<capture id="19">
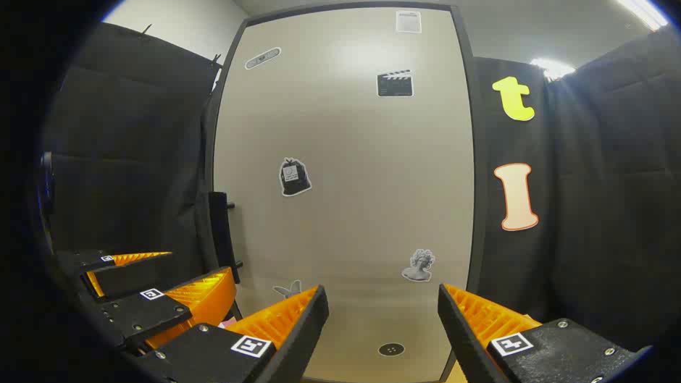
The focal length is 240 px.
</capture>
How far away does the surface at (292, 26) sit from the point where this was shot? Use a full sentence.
The scene depth at the surface at (292, 26) is 28.6 cm.
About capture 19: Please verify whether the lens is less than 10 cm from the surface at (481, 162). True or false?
False.
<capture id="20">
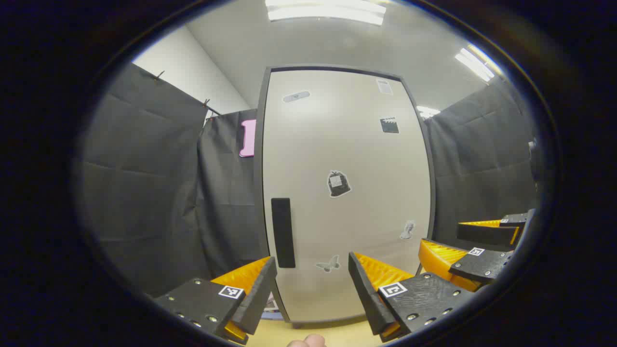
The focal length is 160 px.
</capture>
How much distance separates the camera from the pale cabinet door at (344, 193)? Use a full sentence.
Measured from the camera, the pale cabinet door at (344, 193) is 28.5 cm away.
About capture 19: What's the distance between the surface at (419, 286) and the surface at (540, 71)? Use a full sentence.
The surface at (540, 71) lies at a distance from the surface at (419, 286) of about 116.8 cm.
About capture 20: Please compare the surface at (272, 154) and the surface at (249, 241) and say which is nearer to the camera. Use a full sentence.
When the surface at (272, 154) and the surface at (249, 241) are compared by distance to the camera, the closer is the surface at (272, 154).
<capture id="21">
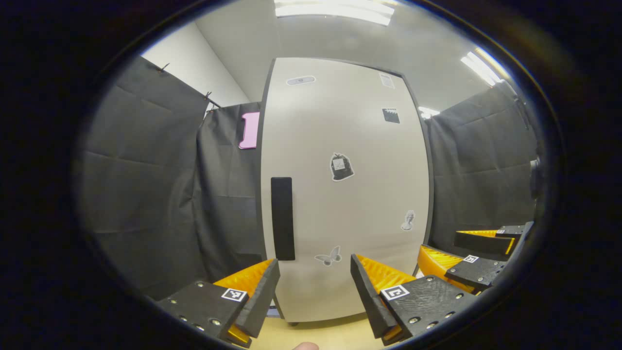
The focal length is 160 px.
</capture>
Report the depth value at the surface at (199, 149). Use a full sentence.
The camera is separated from the surface at (199, 149) by 51.6 cm.
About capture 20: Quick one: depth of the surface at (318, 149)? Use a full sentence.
The distance from the camera to the surface at (318, 149) is 29.4 cm.
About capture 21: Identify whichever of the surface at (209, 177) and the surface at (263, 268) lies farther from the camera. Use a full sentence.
Comparing the surface at (209, 177) with the surface at (263, 268), the object at greater depth is the surface at (209, 177).
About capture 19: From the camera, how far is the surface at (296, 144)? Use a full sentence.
The surface at (296, 144) has a depth from the camera of 28.9 cm.
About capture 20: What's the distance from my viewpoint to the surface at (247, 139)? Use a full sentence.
The camera's distance to the surface at (247, 139) comes out to 112.9 cm.
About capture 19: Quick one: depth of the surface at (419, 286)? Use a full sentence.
The surface at (419, 286) sits 26.5 cm from the camera.
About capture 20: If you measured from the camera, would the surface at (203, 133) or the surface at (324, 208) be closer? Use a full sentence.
Between the surface at (203, 133) and the surface at (324, 208), the one that comes first in depth is the surface at (324, 208).
